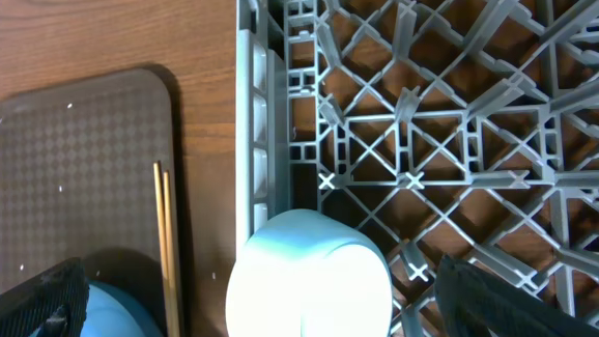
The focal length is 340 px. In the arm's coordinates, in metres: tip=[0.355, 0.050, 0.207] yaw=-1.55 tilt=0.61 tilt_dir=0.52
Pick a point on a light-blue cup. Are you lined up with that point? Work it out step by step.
Light-blue cup: at (310, 293)
Going straight down, the gripper lands at: (325, 237)
Gap right in the picture ≈ -0.006 m
Gap up in the picture ≈ -0.030 m
Picture right, in the arm's axes = (cos(yaw), sin(yaw)) = (cos(-1.55), sin(-1.55)) = (0.021, -1.000)
Picture up, in the arm's axes = (-sin(yaw), cos(yaw)) = (1.000, 0.021)
Move = gap right × picture right + gap up × picture up = -0.006 × (0.021, -1.000) + (-0.030) × (1.000, 0.021) = (-0.030, 0.005) m
Goal = tip + move = (0.355, 0.050) + (-0.030, 0.005) = (0.325, 0.055) m
Length of the move = √((-0.030)² + 0.005²) = 0.030 m
Lined up (within 0.02 m)? 0.030 ≥ 0.02, so no
